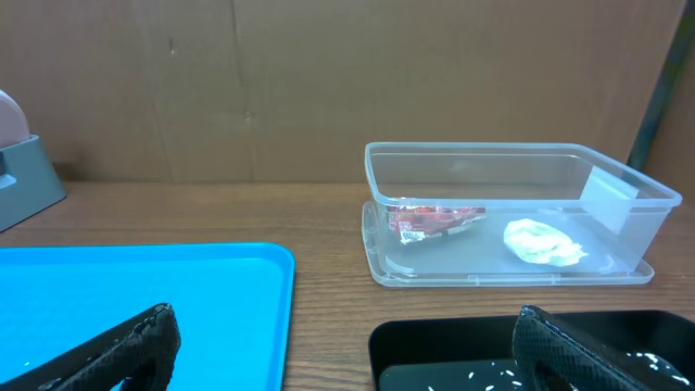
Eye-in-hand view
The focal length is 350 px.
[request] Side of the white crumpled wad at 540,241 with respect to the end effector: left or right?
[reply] right
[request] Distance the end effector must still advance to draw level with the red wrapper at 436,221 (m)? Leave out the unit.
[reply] 0.236
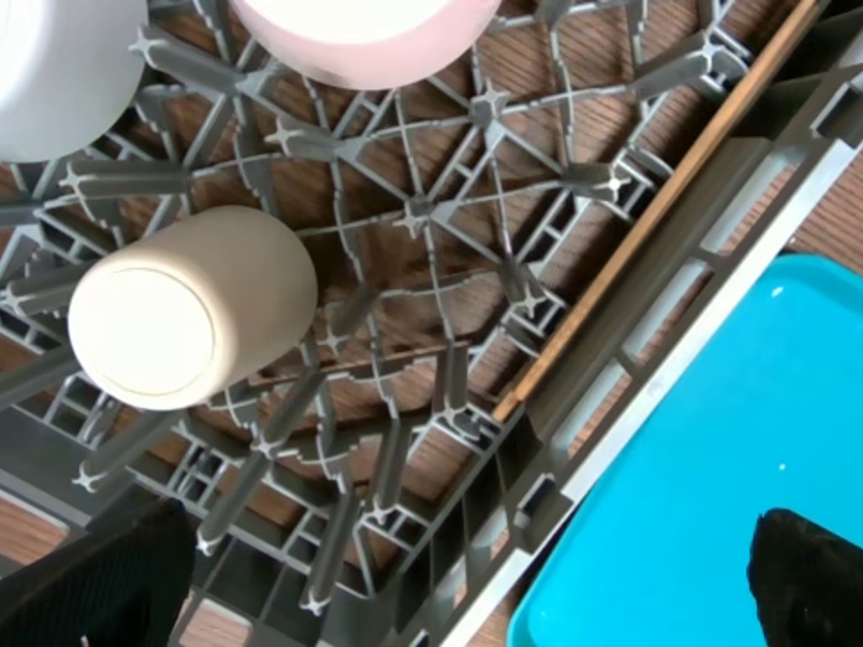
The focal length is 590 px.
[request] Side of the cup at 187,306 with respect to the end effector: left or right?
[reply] left
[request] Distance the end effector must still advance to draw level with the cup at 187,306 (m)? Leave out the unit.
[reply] 0.104
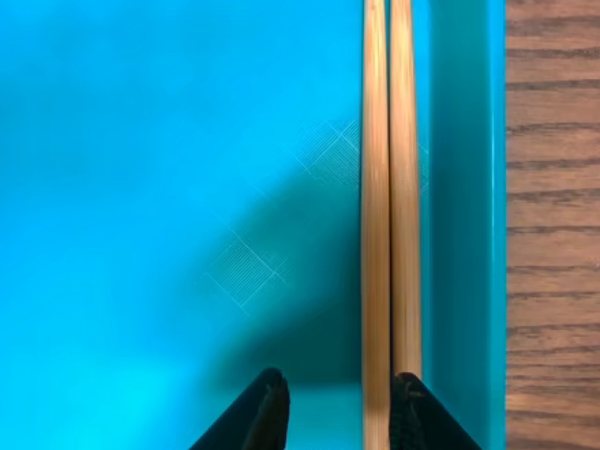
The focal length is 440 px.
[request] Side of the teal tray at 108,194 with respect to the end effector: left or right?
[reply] left
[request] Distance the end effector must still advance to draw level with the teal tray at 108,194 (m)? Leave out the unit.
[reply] 0.038
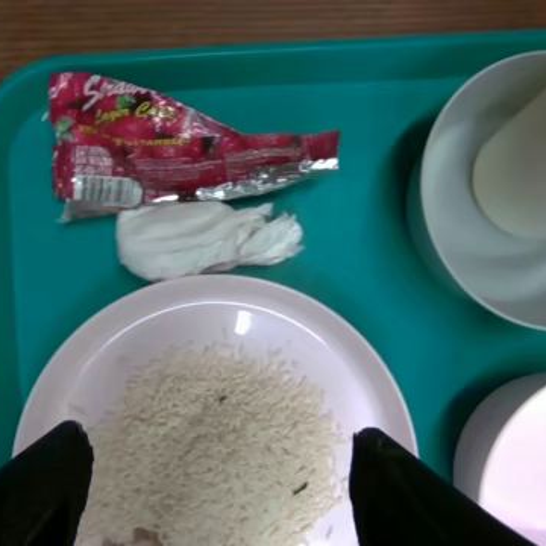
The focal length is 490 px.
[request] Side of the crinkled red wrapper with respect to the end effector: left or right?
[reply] left
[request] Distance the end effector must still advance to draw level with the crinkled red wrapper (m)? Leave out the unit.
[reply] 0.149
